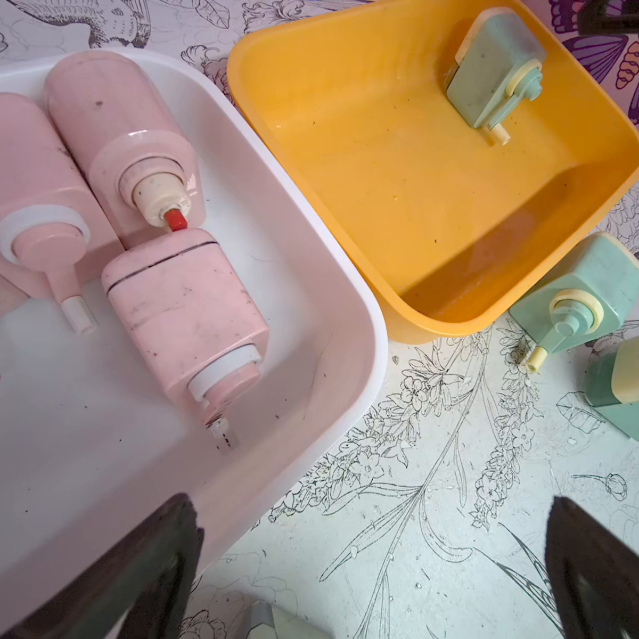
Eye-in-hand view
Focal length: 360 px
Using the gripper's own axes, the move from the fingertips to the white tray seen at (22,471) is 0.181 m to the left, 0.064 m down and 0.068 m forward.
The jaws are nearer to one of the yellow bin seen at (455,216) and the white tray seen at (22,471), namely the white tray.
